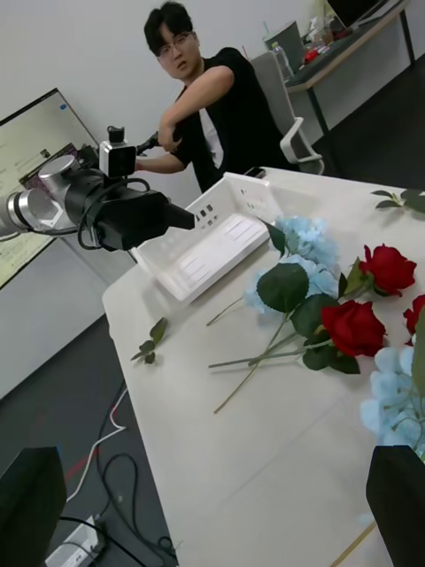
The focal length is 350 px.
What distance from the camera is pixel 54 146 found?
2.060 meters

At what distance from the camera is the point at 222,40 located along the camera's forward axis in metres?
2.254

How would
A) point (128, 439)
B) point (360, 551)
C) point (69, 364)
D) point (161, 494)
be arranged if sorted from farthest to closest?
point (69, 364) → point (128, 439) → point (161, 494) → point (360, 551)

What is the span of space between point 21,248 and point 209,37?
5.801 ft

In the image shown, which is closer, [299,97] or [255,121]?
[255,121]

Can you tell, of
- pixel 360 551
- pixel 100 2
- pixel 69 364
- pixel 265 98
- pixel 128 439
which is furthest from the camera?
pixel 69 364

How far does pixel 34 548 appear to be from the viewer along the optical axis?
85 millimetres

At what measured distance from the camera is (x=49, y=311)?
2573mm

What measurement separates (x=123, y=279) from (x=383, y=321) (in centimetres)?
88.0

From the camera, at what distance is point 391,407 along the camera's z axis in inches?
15.23

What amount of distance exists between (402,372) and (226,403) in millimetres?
291

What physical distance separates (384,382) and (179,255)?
74.6cm

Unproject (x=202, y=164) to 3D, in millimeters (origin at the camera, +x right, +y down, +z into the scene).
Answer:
(-26, -555, 1603)

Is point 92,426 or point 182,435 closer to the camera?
point 182,435

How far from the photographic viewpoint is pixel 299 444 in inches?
18.61

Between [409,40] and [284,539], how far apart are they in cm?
375.0

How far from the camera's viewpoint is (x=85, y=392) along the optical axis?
219.5 cm

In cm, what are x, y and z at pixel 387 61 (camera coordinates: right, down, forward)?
(150.1, -186.9, 288.0)

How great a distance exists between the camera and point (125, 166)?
0.476 metres

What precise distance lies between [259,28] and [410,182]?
1.425 metres

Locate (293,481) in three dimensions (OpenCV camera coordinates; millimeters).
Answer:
(110, 253, 443)

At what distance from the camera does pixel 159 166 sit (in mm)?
1535

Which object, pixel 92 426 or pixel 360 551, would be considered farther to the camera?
pixel 92 426
